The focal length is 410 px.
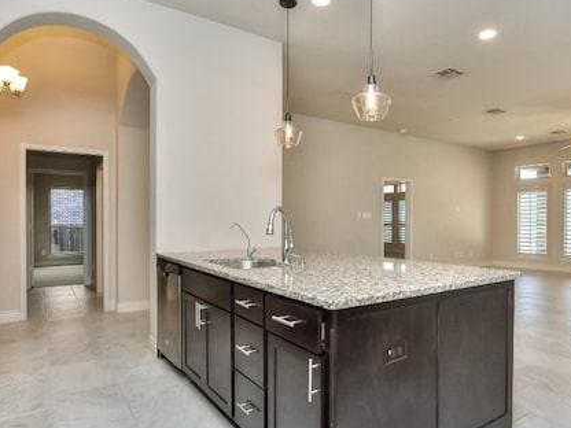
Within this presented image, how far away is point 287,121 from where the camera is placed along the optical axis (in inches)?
145

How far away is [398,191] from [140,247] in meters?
6.35

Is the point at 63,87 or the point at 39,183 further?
the point at 39,183

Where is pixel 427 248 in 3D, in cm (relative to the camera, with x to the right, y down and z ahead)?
(327, 81, 912)

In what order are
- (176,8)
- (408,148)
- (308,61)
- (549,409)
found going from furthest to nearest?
1. (408,148)
2. (308,61)
3. (176,8)
4. (549,409)

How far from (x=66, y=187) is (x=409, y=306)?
10507 millimetres

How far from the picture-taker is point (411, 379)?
67.9 inches

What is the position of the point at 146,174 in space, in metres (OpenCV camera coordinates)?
(-1.78, -0.50, 5.61)

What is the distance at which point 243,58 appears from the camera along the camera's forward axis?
4.06 metres

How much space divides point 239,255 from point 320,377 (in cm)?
183

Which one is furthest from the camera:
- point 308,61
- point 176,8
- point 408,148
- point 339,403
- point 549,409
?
point 408,148

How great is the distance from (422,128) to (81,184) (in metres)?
8.05

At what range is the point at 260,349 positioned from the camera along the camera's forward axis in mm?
1954

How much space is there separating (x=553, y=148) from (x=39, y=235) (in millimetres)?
12242

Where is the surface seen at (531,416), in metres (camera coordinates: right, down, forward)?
(1.50, 1.23, 2.33)

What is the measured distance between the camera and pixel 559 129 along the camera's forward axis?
7.78 metres

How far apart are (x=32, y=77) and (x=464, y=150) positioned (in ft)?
28.6

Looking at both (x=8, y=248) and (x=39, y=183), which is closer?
(x=8, y=248)

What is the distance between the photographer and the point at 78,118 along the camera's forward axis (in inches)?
215

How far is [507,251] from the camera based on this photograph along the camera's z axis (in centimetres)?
1004

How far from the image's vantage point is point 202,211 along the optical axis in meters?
3.81

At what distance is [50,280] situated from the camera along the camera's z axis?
8.47 m

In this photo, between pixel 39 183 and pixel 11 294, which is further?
pixel 39 183
